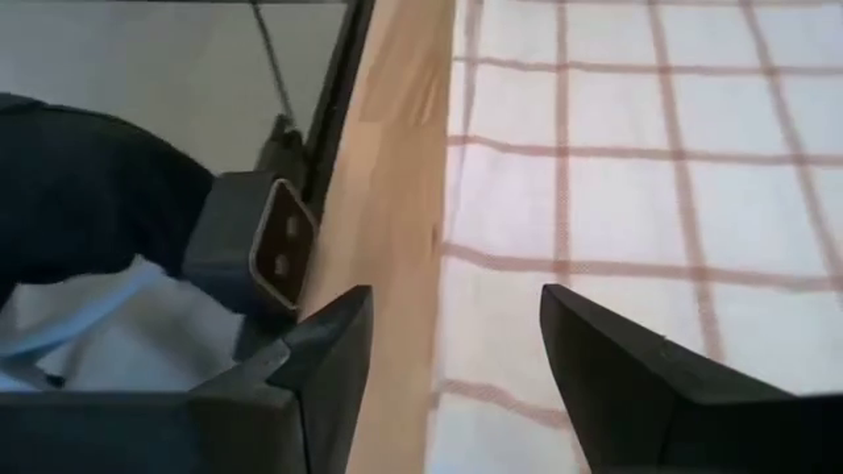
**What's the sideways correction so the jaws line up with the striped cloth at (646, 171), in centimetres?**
9.7 centimetres right to line up with the striped cloth at (646, 171).

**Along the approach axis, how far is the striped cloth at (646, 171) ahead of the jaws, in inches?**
I'd say 4.3 inches.

